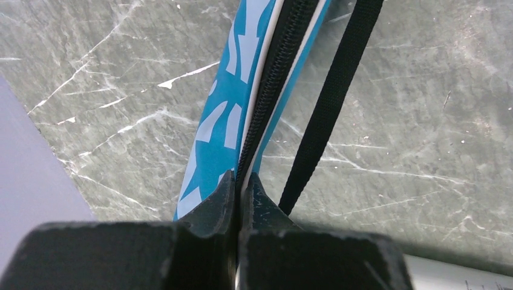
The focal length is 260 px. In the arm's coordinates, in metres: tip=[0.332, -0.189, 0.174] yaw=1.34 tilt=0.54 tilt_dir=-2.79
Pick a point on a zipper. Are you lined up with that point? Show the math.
Zipper: at (274, 67)
Spot straight below the gripper: (297, 103)
Error right in the picture ≈ 0.021 m, after correcting for the viewing angle (in raw pixels, the point is left of the landing spot)
Error up in the picture ≈ 0.065 m
Picture right, in the arm's axes = (cos(yaw), sin(yaw)) = (cos(1.34), sin(1.34)) = (0.229, 0.973)
Picture up, in the arm's axes = (-sin(yaw), cos(yaw)) = (-0.973, 0.229)
Move = error right * picture right + error up * picture up = 0.021 * (0.229, 0.973) + 0.065 * (-0.973, 0.229) = (-0.058, 0.035) m
Target = tip + move = (0.332, -0.189) + (-0.058, 0.035) = (0.274, -0.154) m
Length of the move = sqrt((-0.058)^2 + 0.035^2) = 0.068 m
Lined up (within 0.02 m)? 0.068 >= 0.02, so no
